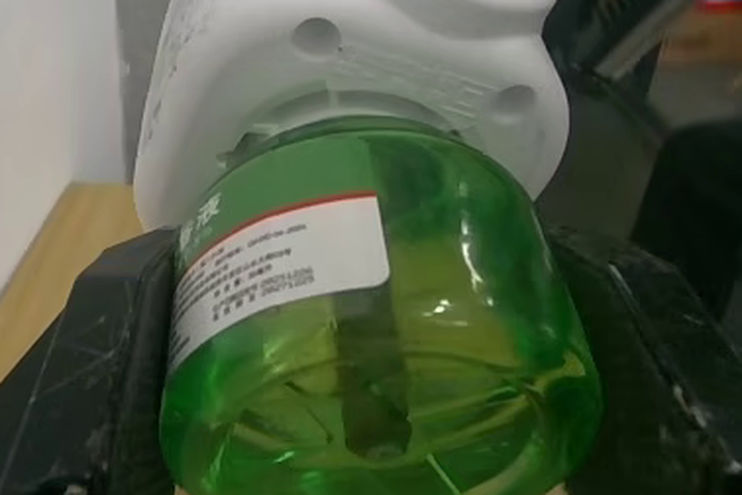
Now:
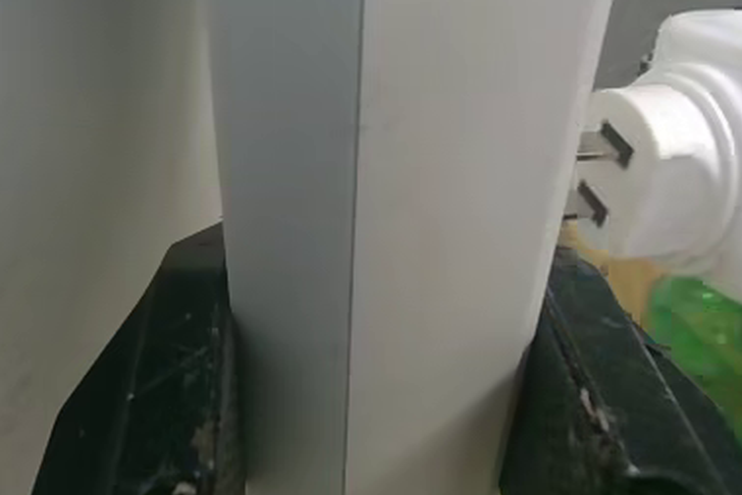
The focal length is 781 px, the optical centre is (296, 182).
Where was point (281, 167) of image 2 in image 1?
moved
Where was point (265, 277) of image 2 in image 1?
moved
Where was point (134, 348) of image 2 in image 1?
on the gripper
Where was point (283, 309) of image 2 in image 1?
moved
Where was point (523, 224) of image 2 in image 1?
moved
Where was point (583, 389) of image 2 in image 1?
on the gripper
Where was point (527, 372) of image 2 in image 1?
on the gripper
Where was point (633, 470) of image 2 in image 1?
on the gripper
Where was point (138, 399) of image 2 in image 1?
on the gripper
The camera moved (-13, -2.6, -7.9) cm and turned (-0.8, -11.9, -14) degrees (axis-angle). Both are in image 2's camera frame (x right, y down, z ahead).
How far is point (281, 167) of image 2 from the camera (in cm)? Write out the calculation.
Match in image 1: it moved, so can't triangulate
Depth by eye: about 6.1 cm
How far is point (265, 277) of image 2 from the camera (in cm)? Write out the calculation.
Match in image 1: it moved, so can't triangulate
Depth by eye: about 6.7 cm
